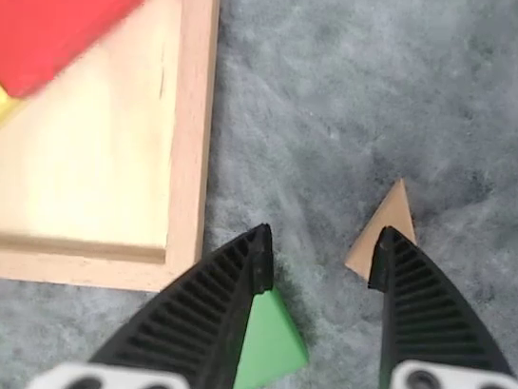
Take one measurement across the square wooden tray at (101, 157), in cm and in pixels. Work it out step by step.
True span ≈ 6.2 cm
Edges: (24, 105), (209, 118)
Apparent span = sqrt((209 - 24)^2 + (118 - 105)^2) = 185 px
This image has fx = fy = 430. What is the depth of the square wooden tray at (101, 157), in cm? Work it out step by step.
Depth = focal length * true span / apparent span = 430 * 6.2 / 185 = 14.4 cm
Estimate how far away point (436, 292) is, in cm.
9.8
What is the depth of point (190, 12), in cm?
13.2
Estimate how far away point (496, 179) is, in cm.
14.8
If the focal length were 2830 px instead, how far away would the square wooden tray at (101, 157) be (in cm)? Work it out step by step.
Depth = focal length * true span / apparent span = 2830 * 6.2 / 185 = 94.8 cm
